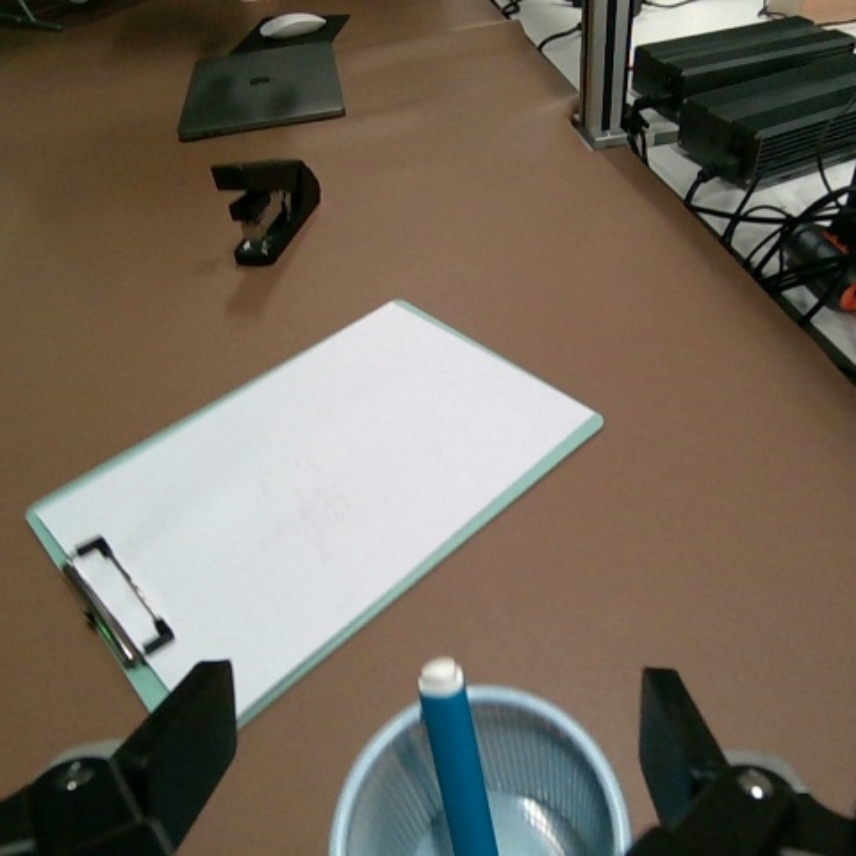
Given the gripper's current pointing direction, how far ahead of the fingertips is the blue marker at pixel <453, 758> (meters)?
0.051 m

